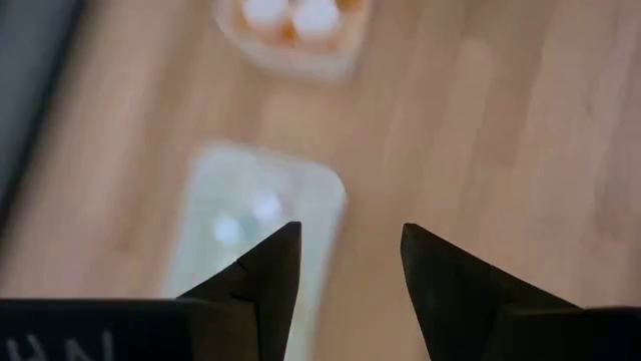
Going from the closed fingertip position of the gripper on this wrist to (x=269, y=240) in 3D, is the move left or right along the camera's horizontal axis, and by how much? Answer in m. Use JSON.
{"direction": "left", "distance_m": 0.025}

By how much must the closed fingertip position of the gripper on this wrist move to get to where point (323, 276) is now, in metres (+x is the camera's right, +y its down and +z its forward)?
(-0.011, 0.080, 0.237)

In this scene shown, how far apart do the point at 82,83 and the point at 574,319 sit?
0.469 meters

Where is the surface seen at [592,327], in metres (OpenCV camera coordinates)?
(0.031, 0.016, 0.037)

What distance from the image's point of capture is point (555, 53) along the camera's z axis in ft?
1.148

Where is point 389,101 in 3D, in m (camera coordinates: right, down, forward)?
(0.072, -0.090, 0.355)

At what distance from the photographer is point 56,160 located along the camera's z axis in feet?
1.192

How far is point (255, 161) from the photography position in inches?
14.02

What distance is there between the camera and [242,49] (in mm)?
364

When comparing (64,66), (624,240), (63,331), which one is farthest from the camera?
(64,66)

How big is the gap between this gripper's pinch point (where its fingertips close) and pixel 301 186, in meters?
0.246

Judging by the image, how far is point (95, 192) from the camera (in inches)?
14.17

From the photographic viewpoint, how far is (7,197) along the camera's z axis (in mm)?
361

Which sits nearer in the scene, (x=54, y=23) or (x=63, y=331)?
(x=63, y=331)

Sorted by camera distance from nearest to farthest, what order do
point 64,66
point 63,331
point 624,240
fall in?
point 63,331
point 624,240
point 64,66

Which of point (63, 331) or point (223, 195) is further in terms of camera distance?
point (223, 195)

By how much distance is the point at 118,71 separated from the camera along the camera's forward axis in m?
0.368

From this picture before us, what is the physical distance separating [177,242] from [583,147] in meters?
0.450

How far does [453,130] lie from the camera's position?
0.350 meters

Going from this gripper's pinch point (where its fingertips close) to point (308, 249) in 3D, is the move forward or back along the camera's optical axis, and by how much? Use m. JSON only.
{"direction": "forward", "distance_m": 0.239}

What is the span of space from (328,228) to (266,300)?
0.930 feet

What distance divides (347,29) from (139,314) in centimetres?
37.3

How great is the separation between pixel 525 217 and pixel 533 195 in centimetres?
2.5

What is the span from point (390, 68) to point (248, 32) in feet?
0.533

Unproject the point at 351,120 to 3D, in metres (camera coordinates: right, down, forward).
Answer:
(0.030, -0.069, 0.355)

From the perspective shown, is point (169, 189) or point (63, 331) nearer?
point (63, 331)

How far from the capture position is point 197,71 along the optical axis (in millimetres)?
365
